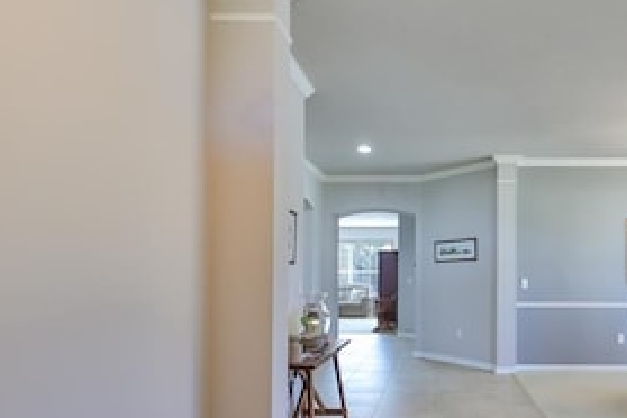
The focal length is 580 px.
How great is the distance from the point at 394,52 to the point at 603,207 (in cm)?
462

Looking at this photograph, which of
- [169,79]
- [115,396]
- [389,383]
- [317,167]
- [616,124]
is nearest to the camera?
[115,396]

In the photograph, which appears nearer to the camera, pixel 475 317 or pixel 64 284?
pixel 64 284

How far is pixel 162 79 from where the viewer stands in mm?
2307

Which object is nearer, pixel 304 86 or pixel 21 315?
pixel 21 315

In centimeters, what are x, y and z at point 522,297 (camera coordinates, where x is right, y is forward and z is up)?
(270, 702, -114)

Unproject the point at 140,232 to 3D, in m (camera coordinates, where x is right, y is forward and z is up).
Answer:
(-0.57, 2.13, -0.09)

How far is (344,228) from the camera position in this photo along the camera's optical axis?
46.9 feet

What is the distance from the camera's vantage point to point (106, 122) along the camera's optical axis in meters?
1.93

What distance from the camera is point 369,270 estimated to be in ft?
48.6

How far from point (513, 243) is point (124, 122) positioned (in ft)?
19.0

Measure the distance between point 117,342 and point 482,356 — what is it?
5.95m

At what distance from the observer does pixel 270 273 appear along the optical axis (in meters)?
2.67

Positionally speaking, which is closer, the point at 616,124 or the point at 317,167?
the point at 616,124

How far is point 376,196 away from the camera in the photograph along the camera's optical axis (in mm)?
8649

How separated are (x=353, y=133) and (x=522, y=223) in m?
2.66

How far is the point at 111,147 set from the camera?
1.95 meters

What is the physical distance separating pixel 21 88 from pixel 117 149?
444 millimetres

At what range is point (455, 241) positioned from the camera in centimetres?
762

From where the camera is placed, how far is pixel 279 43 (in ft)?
9.14

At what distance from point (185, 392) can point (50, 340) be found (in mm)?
925

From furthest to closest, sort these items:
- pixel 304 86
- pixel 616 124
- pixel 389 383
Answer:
pixel 389 383 → pixel 616 124 → pixel 304 86

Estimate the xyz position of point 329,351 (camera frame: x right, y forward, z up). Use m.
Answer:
(0.13, 3.62, -0.90)
